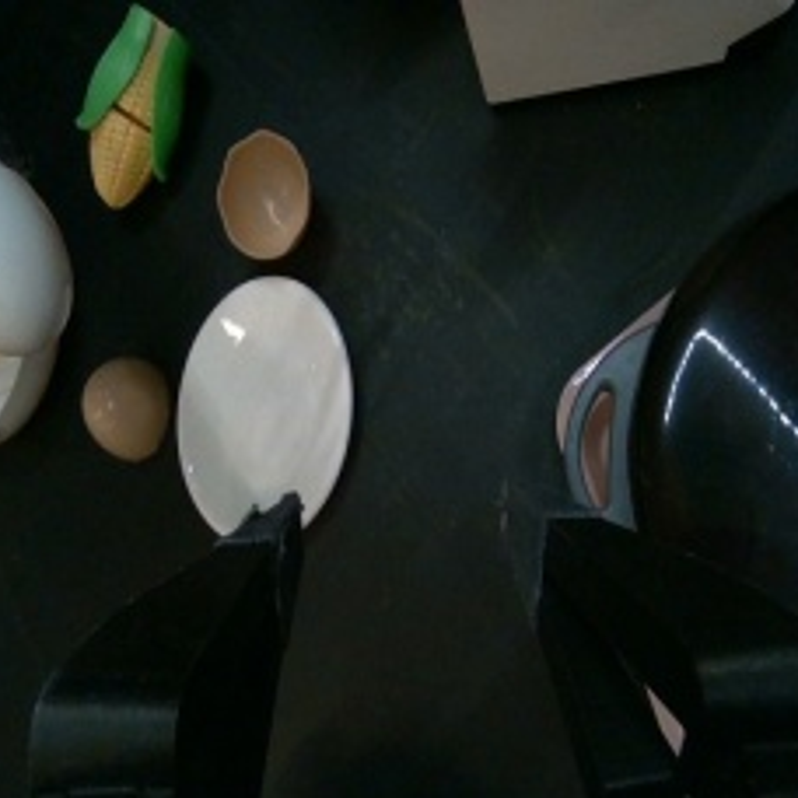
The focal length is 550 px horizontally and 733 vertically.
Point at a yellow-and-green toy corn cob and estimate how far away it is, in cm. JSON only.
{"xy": [131, 99], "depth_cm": 28.7}
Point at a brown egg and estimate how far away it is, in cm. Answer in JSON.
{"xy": [124, 411], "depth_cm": 28.8}
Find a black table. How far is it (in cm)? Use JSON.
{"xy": [453, 281], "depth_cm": 24.9}
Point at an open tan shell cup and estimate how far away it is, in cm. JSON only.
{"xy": [264, 194], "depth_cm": 26.7}
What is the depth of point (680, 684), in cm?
7.4
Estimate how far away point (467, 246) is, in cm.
24.8
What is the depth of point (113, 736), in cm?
7.0
